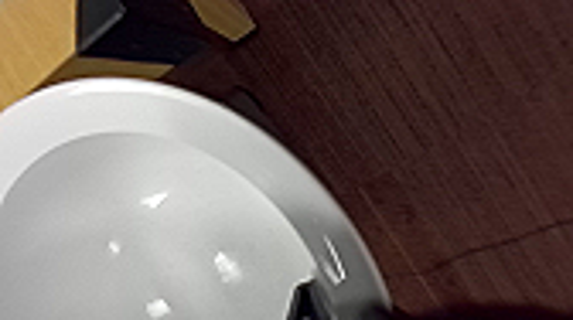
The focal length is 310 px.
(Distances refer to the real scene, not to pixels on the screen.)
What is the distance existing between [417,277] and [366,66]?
2.302ft

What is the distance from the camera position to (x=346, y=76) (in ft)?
2.926

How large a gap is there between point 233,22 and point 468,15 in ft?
1.952

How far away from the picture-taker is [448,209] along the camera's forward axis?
36.81 inches

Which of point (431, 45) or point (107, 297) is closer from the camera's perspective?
point (107, 297)

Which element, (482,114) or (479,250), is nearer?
(482,114)

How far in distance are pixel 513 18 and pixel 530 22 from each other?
40mm

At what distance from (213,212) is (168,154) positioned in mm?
37

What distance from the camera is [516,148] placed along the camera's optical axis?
0.847m

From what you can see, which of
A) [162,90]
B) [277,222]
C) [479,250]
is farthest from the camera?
[479,250]

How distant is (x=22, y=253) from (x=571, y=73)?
1080 mm

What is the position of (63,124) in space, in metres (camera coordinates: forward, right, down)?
(0.139, -0.101, -0.016)

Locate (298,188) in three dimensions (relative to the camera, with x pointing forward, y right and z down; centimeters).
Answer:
(12.7, 0.5, 1.2)

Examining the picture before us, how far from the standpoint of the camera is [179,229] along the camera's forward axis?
0.520 ft

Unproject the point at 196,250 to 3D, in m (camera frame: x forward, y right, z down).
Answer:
(0.157, -0.046, 0.046)

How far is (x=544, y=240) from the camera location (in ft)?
2.932

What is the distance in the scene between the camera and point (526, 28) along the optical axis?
0.764 meters

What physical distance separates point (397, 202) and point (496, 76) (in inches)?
17.18

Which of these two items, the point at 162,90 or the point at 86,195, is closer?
the point at 162,90

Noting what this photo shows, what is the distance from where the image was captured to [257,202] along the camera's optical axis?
0.150 m

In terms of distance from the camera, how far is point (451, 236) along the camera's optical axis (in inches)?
37.62

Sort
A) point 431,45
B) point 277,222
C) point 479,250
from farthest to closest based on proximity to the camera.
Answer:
1. point 479,250
2. point 431,45
3. point 277,222

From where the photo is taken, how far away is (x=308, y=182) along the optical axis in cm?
12.5
